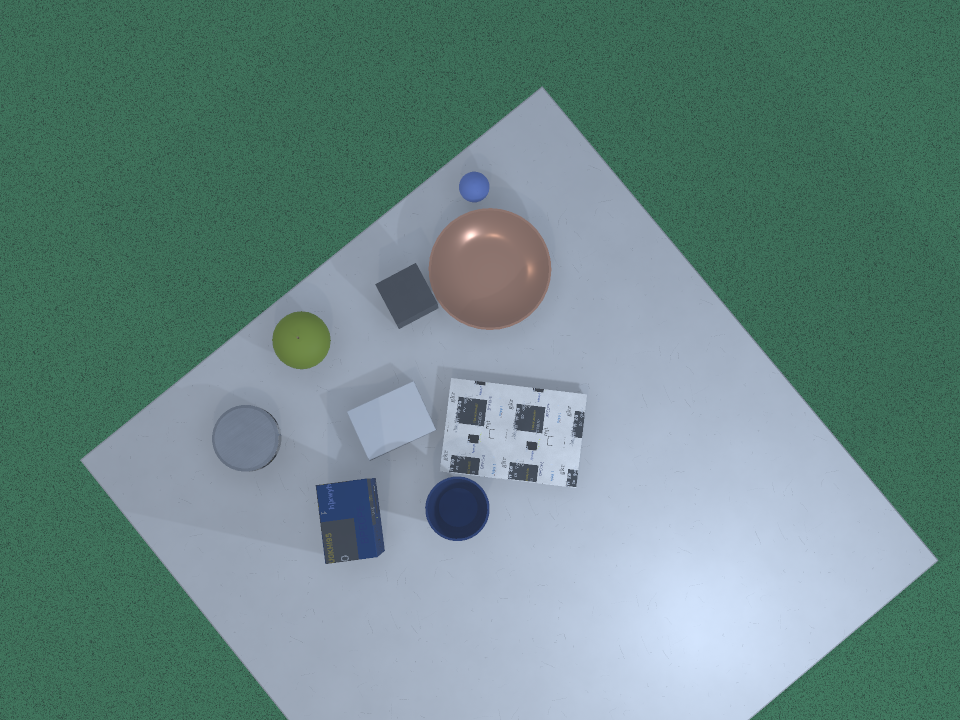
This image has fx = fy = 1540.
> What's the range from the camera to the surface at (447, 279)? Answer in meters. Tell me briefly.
The camera is 2.00 m from the surface at (447, 279).
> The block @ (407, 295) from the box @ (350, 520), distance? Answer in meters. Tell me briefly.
Around 0.30 m.
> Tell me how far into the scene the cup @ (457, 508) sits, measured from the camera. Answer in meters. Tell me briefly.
Somewhere near 1.99 m.
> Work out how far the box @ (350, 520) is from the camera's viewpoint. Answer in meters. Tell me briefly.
It's roughly 1.83 m from the lens.
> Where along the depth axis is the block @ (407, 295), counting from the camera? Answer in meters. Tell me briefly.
It's roughly 1.95 m from the lens.
